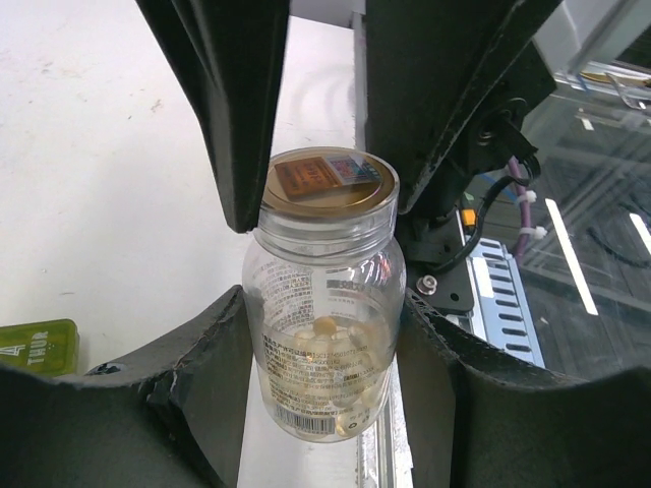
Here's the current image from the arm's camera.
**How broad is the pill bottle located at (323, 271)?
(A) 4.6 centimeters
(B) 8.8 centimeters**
(A) 4.6 centimeters

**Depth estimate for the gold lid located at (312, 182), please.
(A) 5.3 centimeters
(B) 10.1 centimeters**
(B) 10.1 centimeters

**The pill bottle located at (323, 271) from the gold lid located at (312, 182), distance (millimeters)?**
23 millimeters

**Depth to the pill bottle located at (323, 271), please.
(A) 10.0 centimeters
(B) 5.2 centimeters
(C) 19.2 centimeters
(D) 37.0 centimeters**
(A) 10.0 centimeters

